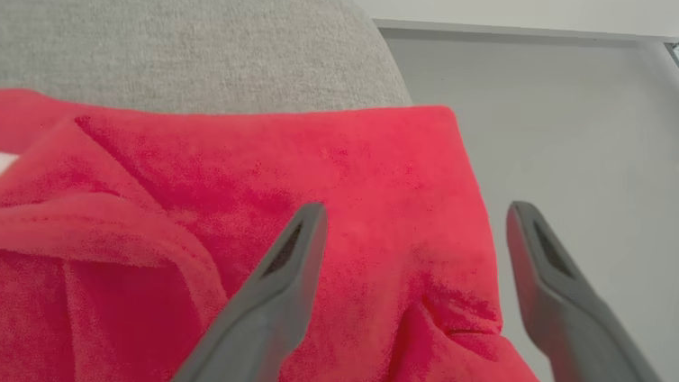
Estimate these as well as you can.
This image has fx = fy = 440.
1. hey which is further back, the surface at (350,19) or the surface at (620,164)
(A) the surface at (350,19)
(B) the surface at (620,164)
B
2. hey which is further back, the surface at (241,105) or the surface at (579,113)
(A) the surface at (241,105)
(B) the surface at (579,113)
B
3. hey which is further back, the surface at (639,321) or the surface at (633,61)
(A) the surface at (633,61)
(B) the surface at (639,321)
A
4. Depth of the surface at (558,158) from the viewer?
(A) 72.2 cm
(B) 117.8 cm
A
5. If I drew a straight line from the surface at (620,164) to the surface at (350,19), how long would it be?
(A) 247.7 cm
(B) 472.8 cm
(C) 129.7 cm
(D) 68.0 cm
D
